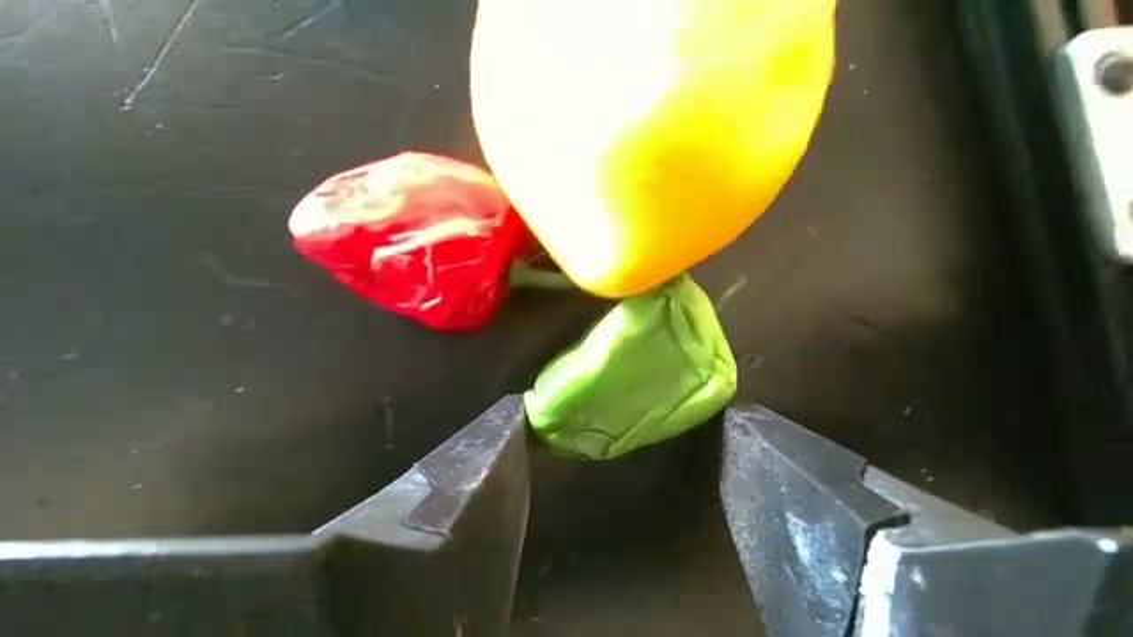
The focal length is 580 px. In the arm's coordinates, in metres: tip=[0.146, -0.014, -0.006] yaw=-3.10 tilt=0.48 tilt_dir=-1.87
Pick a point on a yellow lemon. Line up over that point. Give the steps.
Yellow lemon: pixel (654, 122)
Going straight down, the gripper lands at: (633, 417)
Error right in the image: about -0.006 m (measured parallel to the ground, though from here the point appears right of the landing spot)
Error up in the image: about 0.042 m
Image right, in the arm's axes = (cos(yaw), sin(yaw)) = (cos(-3.10), sin(-3.10)) = (-0.999, -0.042)
Image up, in the arm's axes = (-sin(yaw), cos(yaw)) = (0.042, -0.999)
Move = error right * image right + error up * image up = -0.006 * (-0.999, -0.042) + 0.042 * (0.042, -0.999) = (0.008, -0.042) m
New position = tip + move = (0.146, -0.014) + (0.008, -0.042) = (0.154, -0.056) m
Length of the move = sqrt(0.008^2 + (-0.042)^2) = 0.043 m
Lined up to begin with (within 0.02 m)? 0.043 >= 0.02, so no
